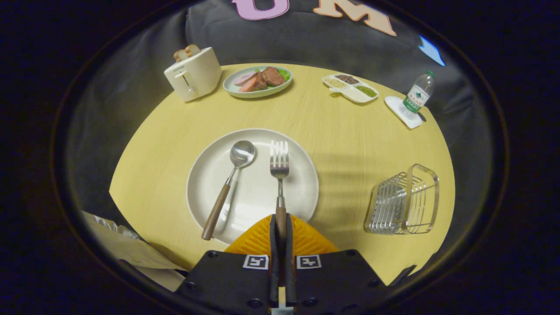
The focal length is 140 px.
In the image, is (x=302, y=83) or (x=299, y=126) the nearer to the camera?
(x=299, y=126)

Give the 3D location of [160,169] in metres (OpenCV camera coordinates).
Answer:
(-0.302, 0.018, 0.256)

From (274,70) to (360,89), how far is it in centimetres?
28.5

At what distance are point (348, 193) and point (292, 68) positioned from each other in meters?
0.552

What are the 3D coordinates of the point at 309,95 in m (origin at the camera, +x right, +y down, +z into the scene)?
(0.072, -0.215, 0.353)

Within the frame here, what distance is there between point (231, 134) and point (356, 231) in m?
0.295

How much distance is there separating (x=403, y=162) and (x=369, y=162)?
108 millimetres

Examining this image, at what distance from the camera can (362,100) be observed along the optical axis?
0.325 m

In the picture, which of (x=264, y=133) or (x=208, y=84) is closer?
(x=264, y=133)

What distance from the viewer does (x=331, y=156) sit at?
26.0cm

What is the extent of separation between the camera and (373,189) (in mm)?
226

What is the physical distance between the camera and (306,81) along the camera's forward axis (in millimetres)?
395

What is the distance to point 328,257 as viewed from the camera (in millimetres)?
62

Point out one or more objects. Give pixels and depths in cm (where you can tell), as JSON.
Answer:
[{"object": "big white plate", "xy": [209, 174], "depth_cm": 23.5}, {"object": "wire cutlery holder", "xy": [405, 201]}, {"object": "small white coaster", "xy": [395, 107], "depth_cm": 32.4}, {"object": "round yellow counter", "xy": [166, 166], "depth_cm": 25.9}, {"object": "fork", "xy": [279, 168], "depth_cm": 16.8}, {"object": "spoon", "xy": [242, 153], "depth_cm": 24.3}]

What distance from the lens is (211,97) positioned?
1.199ft

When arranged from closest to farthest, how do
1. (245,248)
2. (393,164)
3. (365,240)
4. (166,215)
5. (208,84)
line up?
(245,248) < (365,240) < (166,215) < (393,164) < (208,84)

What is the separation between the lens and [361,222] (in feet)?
0.654

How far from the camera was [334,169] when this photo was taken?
0.814ft
